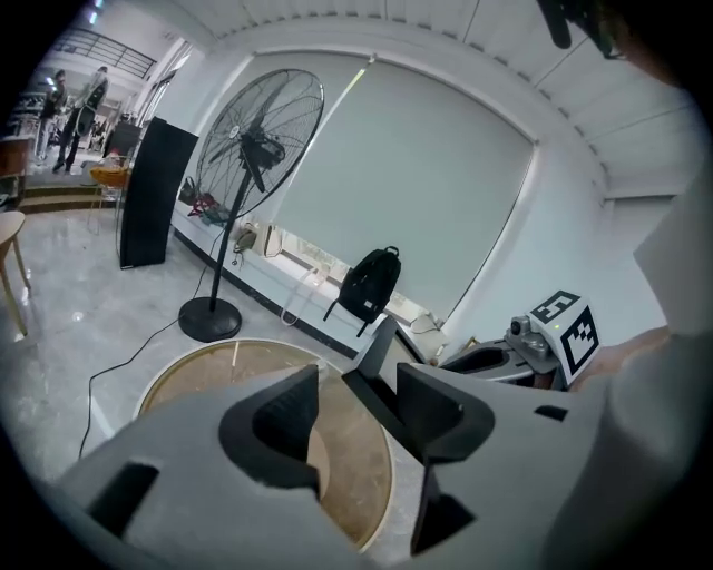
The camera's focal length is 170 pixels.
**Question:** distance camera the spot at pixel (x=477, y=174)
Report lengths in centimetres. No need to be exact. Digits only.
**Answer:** 103

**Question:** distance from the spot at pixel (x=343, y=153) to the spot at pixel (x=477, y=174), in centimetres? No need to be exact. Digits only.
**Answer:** 109

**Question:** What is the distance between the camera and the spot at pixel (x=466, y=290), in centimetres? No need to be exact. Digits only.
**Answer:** 126

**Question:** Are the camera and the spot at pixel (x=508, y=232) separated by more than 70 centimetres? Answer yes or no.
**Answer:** Yes

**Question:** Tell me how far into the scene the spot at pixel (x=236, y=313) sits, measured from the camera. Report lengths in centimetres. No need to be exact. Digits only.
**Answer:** 104

